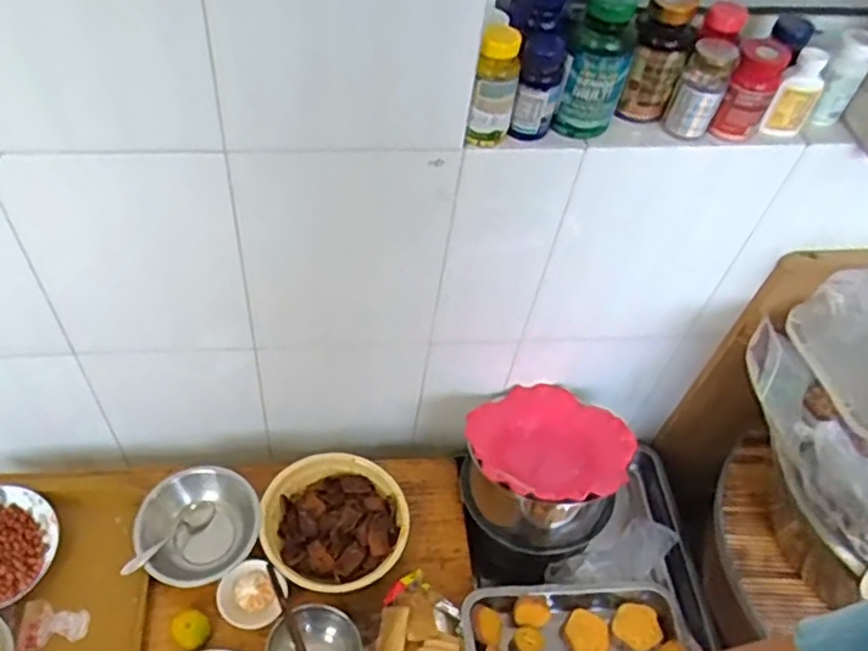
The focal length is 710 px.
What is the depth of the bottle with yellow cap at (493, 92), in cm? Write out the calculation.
Opposite edges: (506, 23), (484, 147)
Real span ≈ 13.0 cm
Apparent span = √((506 − 484)² + (147 − 23)²) = 126 px
Depth = focal length × real span ÷ apparent span = 710 × 13.0 ÷ 126 = 73.3 cm
